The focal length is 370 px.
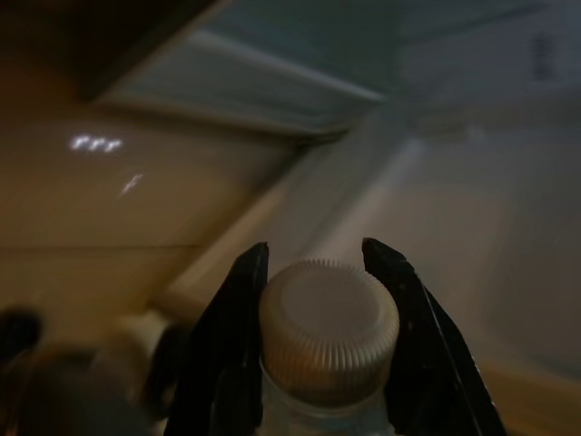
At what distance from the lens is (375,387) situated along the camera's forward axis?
0.216ft

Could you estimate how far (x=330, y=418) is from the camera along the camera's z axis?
6.8 cm

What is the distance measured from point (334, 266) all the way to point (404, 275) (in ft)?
0.052

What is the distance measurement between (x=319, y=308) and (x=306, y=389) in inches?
0.56

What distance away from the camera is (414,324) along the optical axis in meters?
0.071

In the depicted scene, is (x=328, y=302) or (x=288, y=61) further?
(x=288, y=61)

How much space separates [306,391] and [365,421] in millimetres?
15

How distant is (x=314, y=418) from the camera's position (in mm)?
68

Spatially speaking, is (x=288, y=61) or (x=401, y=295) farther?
(x=288, y=61)

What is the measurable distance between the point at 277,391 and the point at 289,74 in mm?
499

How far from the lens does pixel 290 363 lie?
0.211 feet

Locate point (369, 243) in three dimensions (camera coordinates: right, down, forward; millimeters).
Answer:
(20, 7, 99)

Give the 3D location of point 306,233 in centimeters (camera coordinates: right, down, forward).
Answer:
(2.2, 2.9, 65.0)

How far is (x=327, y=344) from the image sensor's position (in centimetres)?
6.4

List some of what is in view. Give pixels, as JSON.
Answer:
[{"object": "water bottle", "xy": [329, 327]}]

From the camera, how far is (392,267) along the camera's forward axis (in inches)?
3.36

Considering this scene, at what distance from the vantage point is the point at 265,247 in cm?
9.6
